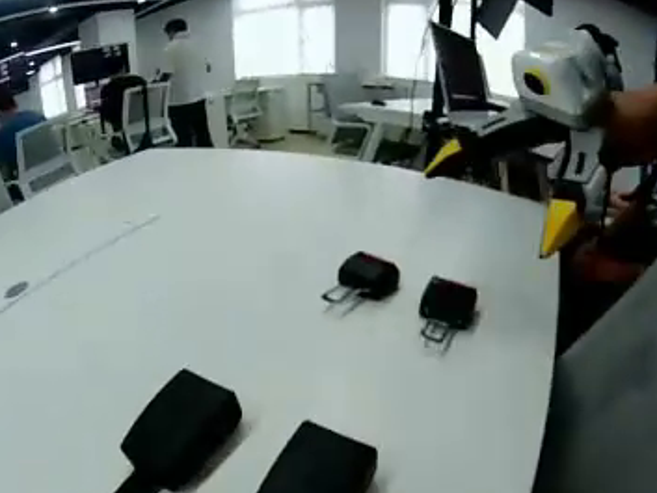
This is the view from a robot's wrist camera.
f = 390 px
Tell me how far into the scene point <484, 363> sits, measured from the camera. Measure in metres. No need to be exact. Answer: About 0.31 m.
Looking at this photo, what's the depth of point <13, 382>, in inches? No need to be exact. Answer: About 11 in.
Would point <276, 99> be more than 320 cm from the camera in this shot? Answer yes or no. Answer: Yes.
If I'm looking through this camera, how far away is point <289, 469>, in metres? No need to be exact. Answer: About 0.20 m.
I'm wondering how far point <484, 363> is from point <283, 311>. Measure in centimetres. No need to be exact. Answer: About 20 cm.
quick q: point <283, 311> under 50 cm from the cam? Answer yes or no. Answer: Yes.
